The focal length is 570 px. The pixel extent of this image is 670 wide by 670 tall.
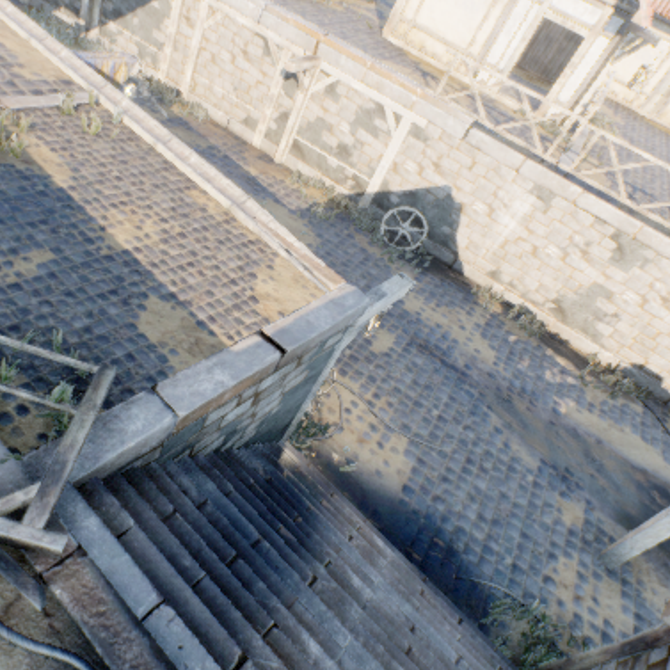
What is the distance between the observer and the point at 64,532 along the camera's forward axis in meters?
3.47

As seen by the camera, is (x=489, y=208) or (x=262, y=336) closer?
(x=262, y=336)

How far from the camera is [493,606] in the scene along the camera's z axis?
855 centimetres

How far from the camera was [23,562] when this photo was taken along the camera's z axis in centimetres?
330

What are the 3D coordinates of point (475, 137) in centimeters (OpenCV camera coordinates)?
(318, -460, 1365)

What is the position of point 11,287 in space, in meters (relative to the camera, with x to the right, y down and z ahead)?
(-2.89, -0.42, 4.75)

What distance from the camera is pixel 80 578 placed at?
10.9ft

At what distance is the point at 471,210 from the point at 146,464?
38.5ft

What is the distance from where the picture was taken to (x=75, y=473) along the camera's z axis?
12.6 ft

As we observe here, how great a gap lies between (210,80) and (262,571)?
14.6 m

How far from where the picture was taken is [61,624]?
3171 mm

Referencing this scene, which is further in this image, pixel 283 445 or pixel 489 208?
pixel 489 208

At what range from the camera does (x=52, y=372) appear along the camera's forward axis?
433cm

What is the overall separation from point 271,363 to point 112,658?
2.90m

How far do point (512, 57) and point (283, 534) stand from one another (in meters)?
14.7

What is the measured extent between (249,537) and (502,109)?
14.3 meters

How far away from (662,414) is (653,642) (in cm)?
937

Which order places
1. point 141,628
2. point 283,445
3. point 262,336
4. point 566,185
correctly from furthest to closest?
1. point 566,185
2. point 283,445
3. point 262,336
4. point 141,628

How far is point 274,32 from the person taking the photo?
14.3 m

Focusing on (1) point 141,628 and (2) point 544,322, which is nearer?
(1) point 141,628

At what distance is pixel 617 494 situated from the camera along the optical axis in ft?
38.0

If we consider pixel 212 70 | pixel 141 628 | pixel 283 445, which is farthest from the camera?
pixel 212 70

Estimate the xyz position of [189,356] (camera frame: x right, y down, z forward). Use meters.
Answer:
(-1.35, 0.20, 5.07)
